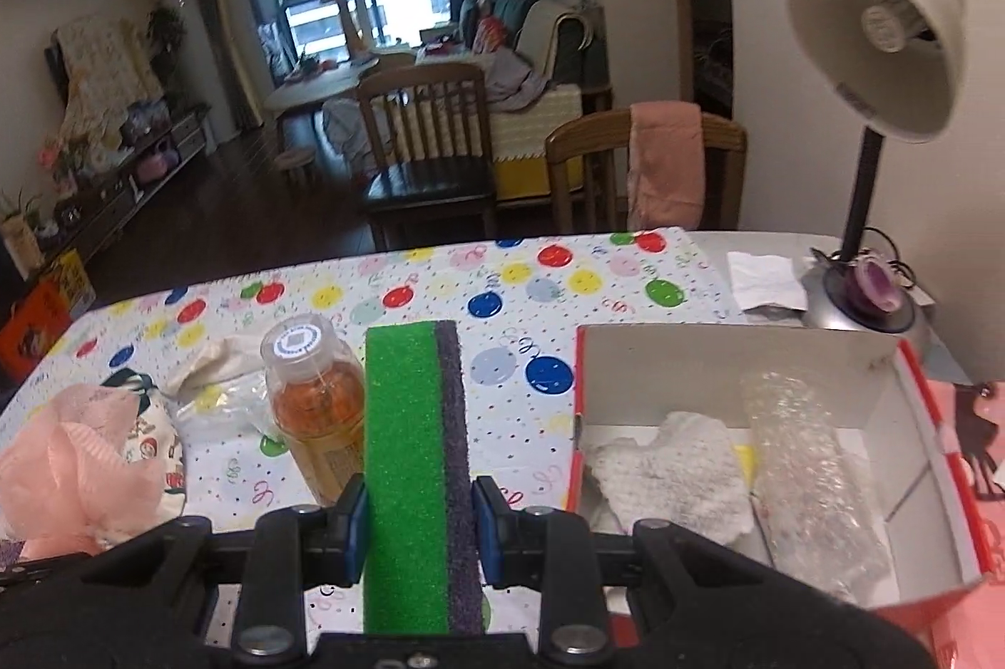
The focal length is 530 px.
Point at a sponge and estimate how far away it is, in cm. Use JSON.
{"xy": [421, 580], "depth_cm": 11.4}
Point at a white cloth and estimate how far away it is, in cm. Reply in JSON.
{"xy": [687, 480], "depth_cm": 31.1}
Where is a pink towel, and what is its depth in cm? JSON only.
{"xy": [667, 149], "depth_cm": 92.4}
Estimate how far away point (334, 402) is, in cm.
28.8
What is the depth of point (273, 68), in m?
4.27
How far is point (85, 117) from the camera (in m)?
2.71
